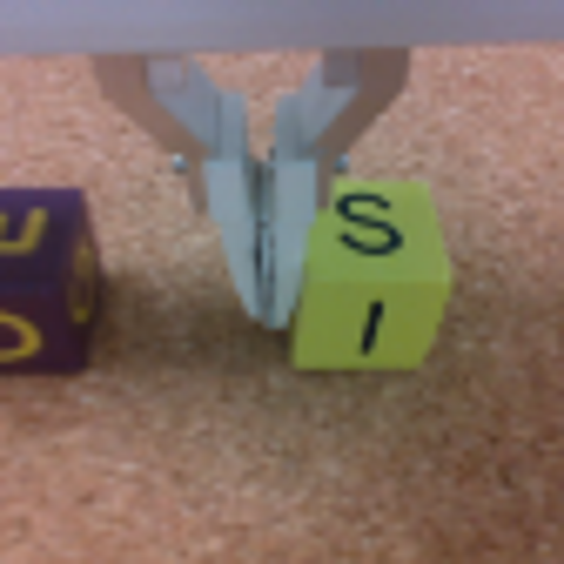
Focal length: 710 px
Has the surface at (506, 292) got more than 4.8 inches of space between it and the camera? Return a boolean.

true

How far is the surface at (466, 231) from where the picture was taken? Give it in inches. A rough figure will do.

8

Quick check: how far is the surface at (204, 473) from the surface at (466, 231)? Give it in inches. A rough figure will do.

4

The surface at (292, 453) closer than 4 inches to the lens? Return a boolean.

false

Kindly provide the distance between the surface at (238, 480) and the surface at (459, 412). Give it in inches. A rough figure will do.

2

